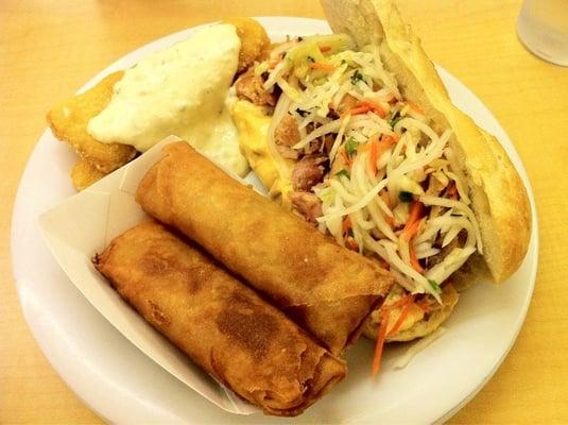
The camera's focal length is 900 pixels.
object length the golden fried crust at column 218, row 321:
11.5 centimeters
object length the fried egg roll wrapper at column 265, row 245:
12.0 centimeters
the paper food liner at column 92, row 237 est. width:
9.6 centimeters
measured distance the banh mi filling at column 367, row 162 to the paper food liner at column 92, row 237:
13.9 centimeters
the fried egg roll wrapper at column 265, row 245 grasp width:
3.6 centimeters
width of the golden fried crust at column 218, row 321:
3.9 centimeters
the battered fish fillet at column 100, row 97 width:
4.3 centimeters
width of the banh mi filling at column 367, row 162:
7.6 centimeters
